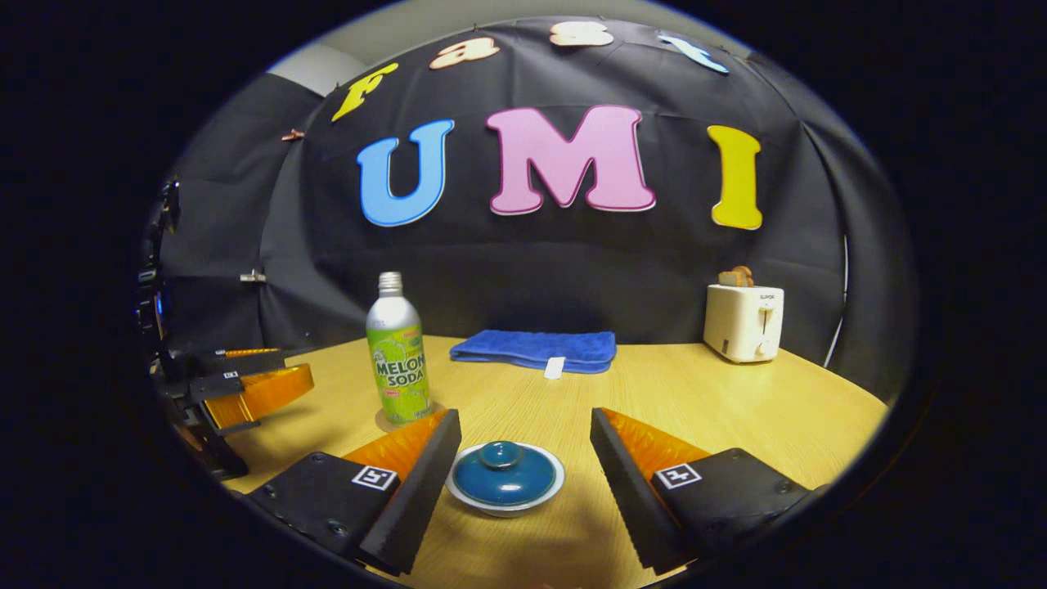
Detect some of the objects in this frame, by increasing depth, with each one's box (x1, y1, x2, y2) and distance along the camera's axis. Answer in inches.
blue lidded dish: [445, 440, 565, 517], 4.8 in
green melon soda bottle: [366, 272, 432, 424], 9.5 in
pink letter M: [487, 106, 656, 215], 18.4 in
blue towel: [450, 330, 617, 374], 20.5 in
blue letter U: [357, 119, 454, 227], 24.3 in

